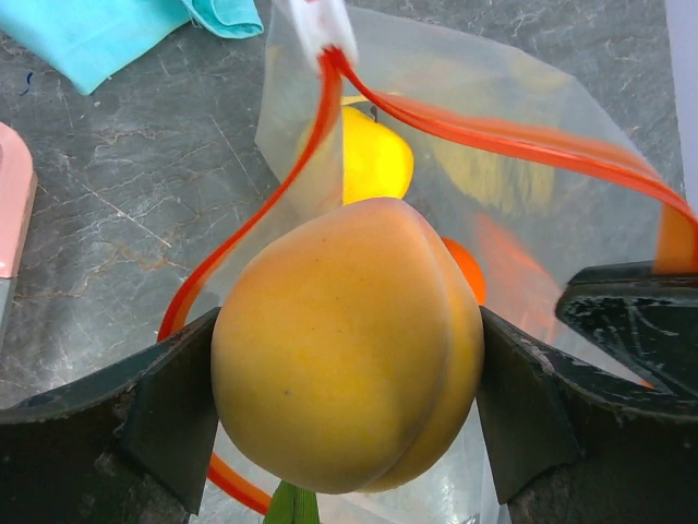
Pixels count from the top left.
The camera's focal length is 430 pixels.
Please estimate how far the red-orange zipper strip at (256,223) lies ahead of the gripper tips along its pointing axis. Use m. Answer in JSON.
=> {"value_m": 0.132}
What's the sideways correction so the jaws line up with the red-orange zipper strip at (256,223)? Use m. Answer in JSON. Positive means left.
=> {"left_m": 0.066}
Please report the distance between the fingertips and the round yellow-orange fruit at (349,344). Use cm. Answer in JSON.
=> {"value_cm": 5.0}
